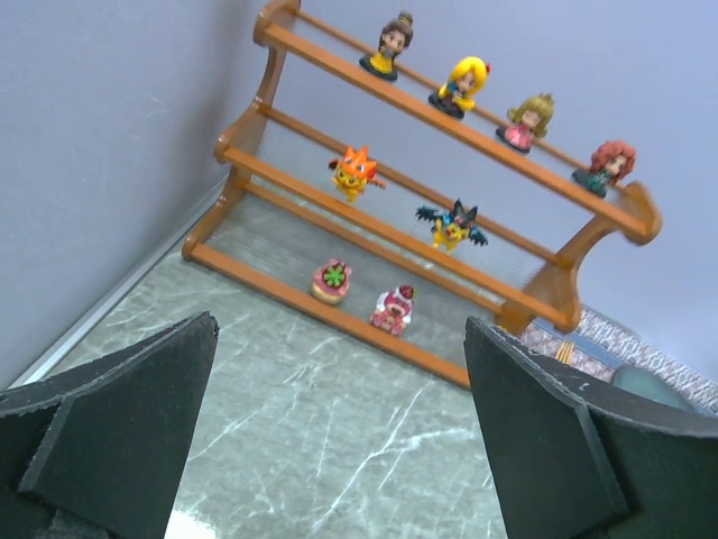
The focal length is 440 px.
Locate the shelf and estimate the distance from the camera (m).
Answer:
(555, 286), 0.611 m

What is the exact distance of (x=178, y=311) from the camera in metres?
0.53

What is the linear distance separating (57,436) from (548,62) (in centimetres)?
73.4

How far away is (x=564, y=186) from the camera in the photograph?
1.574ft

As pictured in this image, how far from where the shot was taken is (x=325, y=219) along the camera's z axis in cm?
73.8

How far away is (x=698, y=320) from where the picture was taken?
0.84 metres

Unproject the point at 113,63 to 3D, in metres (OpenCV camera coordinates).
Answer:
(-0.197, -0.169, 0.351)

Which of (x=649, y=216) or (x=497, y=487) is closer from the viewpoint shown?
(x=497, y=487)

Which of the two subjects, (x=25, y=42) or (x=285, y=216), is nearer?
(x=25, y=42)

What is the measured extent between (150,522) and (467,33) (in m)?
0.71

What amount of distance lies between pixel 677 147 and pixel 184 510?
80.8 centimetres

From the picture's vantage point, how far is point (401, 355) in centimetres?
59.7

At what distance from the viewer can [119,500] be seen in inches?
3.54

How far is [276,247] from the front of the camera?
0.66 meters

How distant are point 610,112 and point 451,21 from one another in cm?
27.6

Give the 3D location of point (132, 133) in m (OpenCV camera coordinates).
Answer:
(-0.217, -0.135, 0.422)

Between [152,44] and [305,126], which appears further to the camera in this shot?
[305,126]

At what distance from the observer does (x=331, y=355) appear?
578mm
